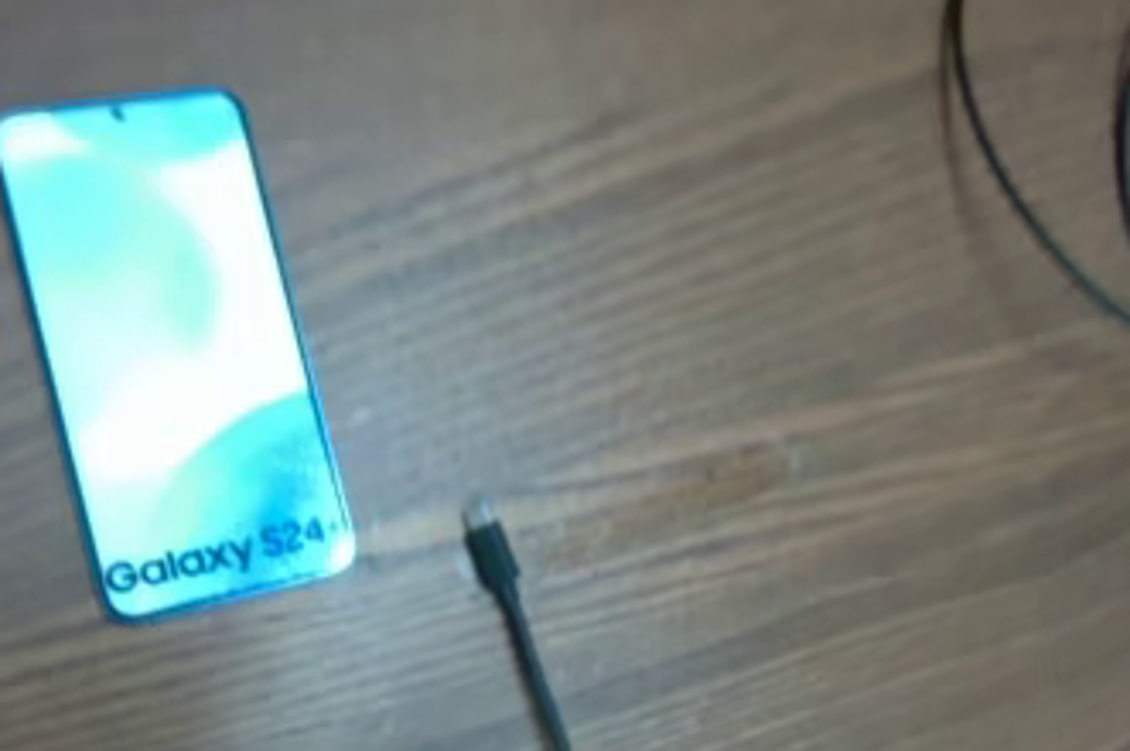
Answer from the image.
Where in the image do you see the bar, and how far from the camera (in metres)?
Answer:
I don't see any bar in this image.
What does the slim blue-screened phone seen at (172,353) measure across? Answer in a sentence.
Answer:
From the image, the width of the slim blue-screened phone seen at (172,353) is estimated at 0.074 metres.
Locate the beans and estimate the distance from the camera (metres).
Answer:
No beans in view, so I can't say.
